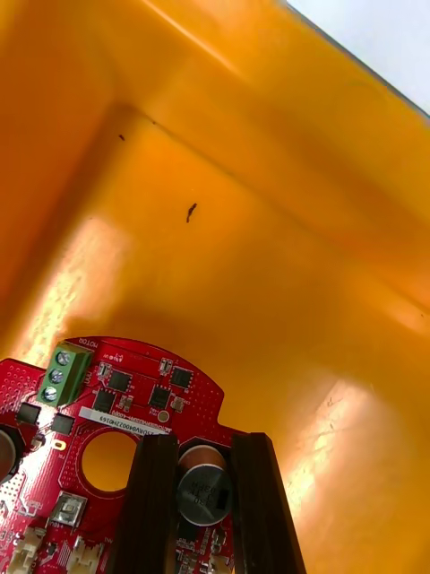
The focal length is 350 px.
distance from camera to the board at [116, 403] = 4.4 inches
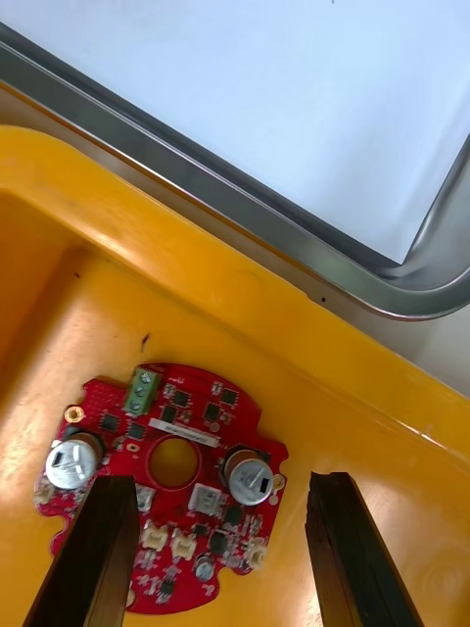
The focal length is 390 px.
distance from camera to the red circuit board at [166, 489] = 5.8 inches
